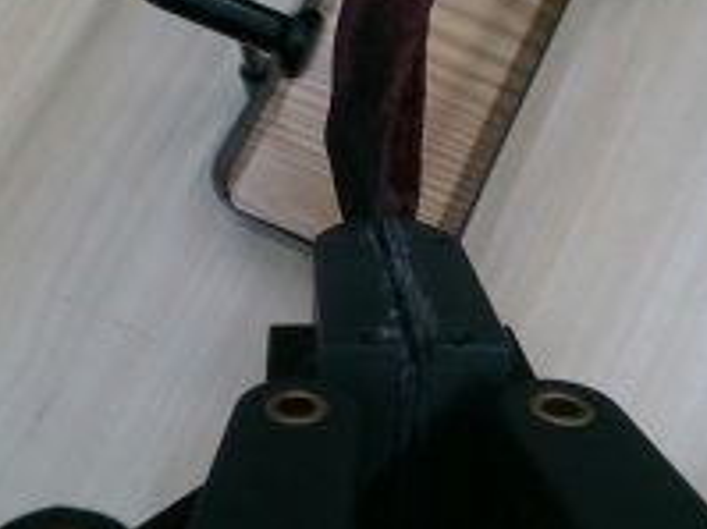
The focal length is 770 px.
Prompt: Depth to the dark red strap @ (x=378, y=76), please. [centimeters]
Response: Maybe 13.2 cm.

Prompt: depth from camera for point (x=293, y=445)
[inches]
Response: Looks like 2.7 in.

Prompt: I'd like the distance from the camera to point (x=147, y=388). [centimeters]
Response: Depth: 30.7 cm.

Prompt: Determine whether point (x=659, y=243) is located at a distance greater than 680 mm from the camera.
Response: No

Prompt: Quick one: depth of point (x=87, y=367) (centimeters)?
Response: Maybe 30.9 cm.

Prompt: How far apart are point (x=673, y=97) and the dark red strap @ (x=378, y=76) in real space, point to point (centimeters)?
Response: About 24.0 cm, straight-line.

